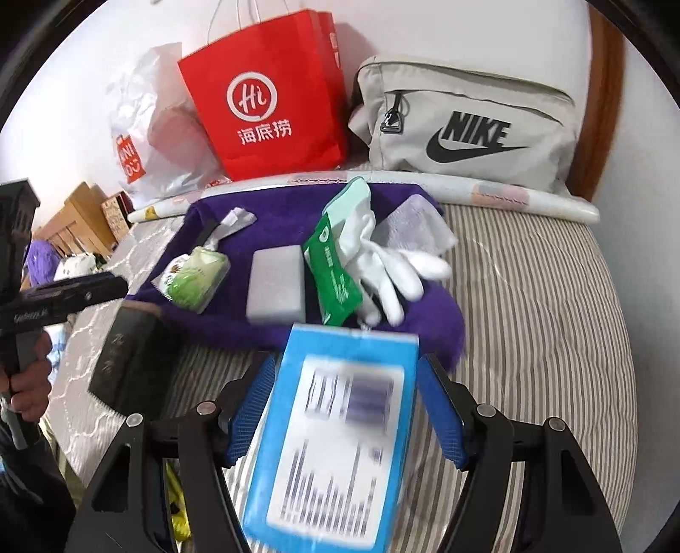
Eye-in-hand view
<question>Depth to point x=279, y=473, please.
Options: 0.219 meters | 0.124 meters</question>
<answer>0.124 meters</answer>
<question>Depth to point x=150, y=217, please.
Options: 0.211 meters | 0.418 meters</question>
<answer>0.418 meters</answer>
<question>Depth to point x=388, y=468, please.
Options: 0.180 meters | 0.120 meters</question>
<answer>0.120 meters</answer>
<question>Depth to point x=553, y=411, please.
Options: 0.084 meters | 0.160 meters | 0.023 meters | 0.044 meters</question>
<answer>0.160 meters</answer>
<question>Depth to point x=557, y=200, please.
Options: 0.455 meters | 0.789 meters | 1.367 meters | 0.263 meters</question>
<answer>0.263 meters</answer>
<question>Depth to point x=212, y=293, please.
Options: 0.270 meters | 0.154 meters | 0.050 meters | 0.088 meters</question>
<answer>0.270 meters</answer>
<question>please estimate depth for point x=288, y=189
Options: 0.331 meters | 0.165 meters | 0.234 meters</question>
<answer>0.331 meters</answer>
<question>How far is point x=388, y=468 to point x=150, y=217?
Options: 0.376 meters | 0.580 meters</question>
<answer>0.580 meters</answer>
